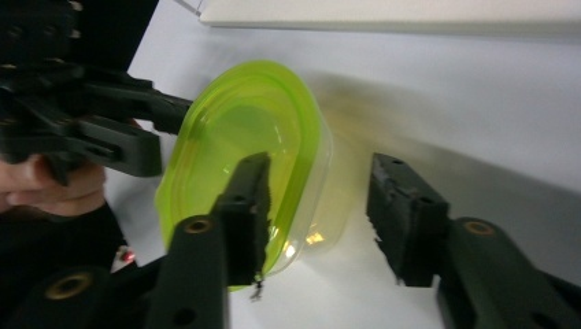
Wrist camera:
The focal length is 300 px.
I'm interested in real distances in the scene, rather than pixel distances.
From the spot at pixel (452, 52), how far is the spot at pixel (139, 137)? approx 0.149 m
From the spot at pixel (454, 71), how far is the spot at pixel (491, 207)? approx 0.064 m
From the spot at pixel (378, 188), how far is the spot at pixel (310, 40)? approx 0.151 m
